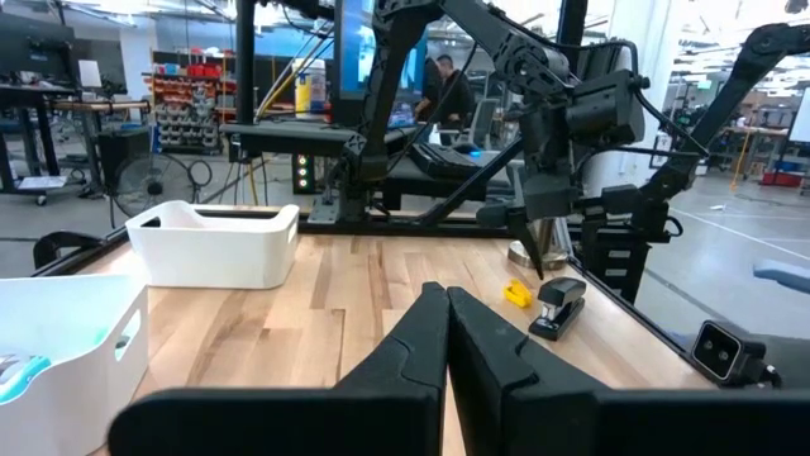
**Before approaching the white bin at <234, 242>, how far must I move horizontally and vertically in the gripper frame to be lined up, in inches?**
7.0 inches left, 3.5 inches down

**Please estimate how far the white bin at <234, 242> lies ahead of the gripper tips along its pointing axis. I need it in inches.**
10.6 inches

